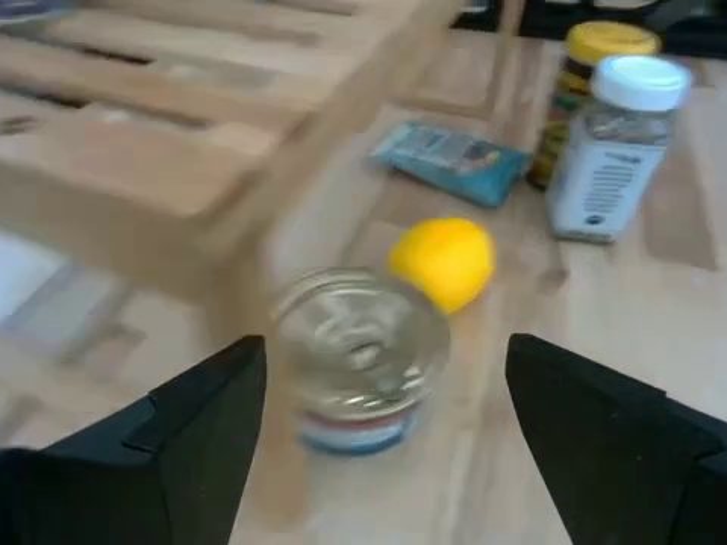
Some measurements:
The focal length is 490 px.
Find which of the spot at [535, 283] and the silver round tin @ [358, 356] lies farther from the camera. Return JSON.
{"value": "spot at [535, 283]"}
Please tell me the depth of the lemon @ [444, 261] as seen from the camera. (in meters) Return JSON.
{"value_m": 0.266}
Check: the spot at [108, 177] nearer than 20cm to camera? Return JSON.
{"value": true}
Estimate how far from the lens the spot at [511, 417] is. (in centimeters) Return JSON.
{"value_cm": 25.2}
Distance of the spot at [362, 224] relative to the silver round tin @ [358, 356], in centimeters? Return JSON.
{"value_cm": 15.1}
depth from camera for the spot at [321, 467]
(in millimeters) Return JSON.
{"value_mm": 229}
